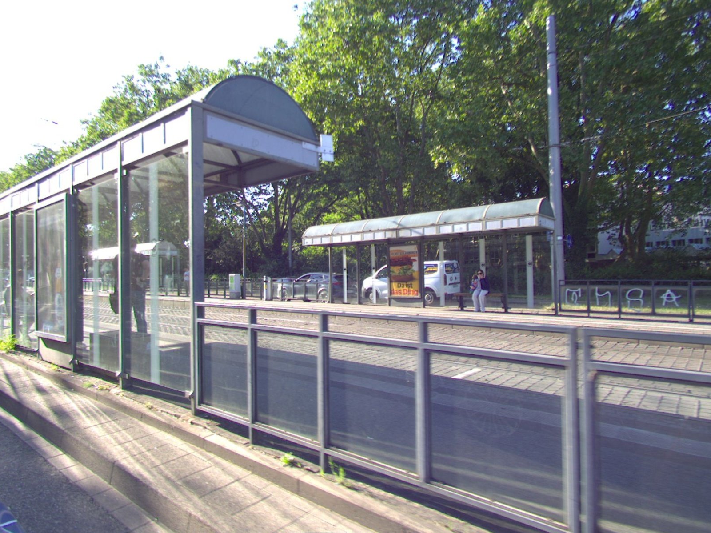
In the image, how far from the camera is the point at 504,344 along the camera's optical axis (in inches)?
369

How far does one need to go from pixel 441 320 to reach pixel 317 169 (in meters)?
7.76

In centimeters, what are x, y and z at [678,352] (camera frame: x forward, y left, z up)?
(849, -582, -151)

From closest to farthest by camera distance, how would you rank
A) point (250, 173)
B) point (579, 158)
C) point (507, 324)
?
point (250, 173) < point (507, 324) < point (579, 158)

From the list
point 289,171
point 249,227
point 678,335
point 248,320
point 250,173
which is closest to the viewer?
point 289,171

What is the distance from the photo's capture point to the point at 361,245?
55.5ft

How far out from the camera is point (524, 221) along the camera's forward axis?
38.4 ft

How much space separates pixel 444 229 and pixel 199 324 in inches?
316

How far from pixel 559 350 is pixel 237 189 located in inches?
263

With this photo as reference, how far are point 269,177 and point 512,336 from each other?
7.39 meters

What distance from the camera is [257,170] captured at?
5605 millimetres

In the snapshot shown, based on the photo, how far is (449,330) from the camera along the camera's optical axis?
11636 millimetres

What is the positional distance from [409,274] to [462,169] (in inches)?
298

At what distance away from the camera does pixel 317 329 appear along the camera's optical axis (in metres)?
12.2

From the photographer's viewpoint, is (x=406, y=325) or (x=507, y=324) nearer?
(x=507, y=324)

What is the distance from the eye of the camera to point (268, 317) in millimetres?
15767

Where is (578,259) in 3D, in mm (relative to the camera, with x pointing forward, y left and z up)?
(27551, -13233, 436)

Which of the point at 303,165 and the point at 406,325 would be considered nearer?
the point at 303,165

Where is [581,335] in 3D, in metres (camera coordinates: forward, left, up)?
(9.91, -4.82, -1.45)

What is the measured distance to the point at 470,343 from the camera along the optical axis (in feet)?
31.5

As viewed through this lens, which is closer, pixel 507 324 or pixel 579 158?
pixel 507 324

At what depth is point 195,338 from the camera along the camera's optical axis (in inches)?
411

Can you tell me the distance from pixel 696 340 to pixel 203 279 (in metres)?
9.20
